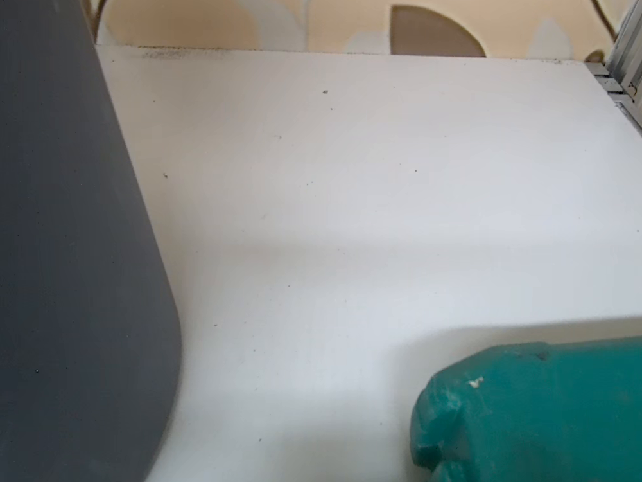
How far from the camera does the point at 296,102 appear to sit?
0.350m

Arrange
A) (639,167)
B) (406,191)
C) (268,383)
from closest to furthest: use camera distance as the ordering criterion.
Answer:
1. (268,383)
2. (406,191)
3. (639,167)

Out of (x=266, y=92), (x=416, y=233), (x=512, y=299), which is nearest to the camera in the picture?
(x=512, y=299)

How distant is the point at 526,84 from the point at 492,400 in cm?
32.7

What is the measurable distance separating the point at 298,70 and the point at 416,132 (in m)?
0.125

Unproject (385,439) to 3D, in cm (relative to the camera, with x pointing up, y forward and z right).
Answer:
(-7.6, 17.0, 2.7)

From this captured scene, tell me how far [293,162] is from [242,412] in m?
0.163

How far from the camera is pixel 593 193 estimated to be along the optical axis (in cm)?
27.5

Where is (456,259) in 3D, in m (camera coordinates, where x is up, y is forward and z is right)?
(-0.010, 0.235, 0.077)

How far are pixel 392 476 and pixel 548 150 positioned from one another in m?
0.250

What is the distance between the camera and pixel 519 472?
111 mm

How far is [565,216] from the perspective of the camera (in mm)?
261

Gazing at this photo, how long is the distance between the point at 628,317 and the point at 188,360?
21.9 cm

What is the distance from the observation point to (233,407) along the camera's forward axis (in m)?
0.181

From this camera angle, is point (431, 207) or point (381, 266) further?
point (431, 207)

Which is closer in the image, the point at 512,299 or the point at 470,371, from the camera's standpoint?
the point at 470,371

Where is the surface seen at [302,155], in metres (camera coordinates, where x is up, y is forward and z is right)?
(0.053, 0.301, -0.011)

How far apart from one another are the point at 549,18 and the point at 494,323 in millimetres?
344

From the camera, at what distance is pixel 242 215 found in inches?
10.23

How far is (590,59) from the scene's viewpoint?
44.2cm

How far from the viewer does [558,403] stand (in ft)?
0.412

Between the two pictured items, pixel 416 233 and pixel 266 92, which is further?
pixel 266 92

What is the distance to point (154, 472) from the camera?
166mm
